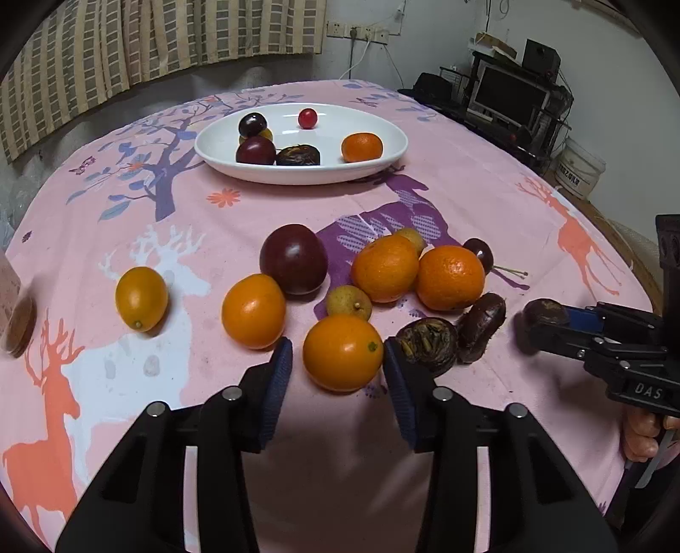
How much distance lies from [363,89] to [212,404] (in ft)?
2.497

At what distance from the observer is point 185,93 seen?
707 mm

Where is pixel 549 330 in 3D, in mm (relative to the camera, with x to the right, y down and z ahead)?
(132, 31, 120)

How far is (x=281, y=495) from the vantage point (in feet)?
0.289

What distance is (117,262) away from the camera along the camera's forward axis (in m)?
0.161

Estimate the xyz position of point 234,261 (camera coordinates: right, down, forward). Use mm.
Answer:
(-71, -13, 173)

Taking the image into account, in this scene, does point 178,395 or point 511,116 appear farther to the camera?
point 511,116

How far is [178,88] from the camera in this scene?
67.2 cm

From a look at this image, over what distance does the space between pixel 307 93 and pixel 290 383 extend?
24.73 inches

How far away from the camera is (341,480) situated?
0.096m

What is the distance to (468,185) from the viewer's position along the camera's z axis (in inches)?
10.88

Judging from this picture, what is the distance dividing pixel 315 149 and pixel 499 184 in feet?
0.828

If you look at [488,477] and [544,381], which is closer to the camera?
[488,477]

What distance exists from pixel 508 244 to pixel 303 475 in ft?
0.830

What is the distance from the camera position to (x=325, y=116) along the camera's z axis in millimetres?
352

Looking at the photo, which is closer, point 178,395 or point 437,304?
point 178,395

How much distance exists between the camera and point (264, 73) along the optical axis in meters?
0.811

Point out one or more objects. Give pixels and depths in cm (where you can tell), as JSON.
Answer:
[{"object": "orange kumquat", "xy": [342, 353], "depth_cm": 10.5}, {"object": "white bucket", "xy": [580, 164]}, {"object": "chestnut", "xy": [544, 313], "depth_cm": 12.8}, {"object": "TV stand", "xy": [541, 138]}, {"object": "white oval plate", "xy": [383, 164], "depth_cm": 22.3}, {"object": "plum", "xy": [294, 258], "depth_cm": 14.0}]
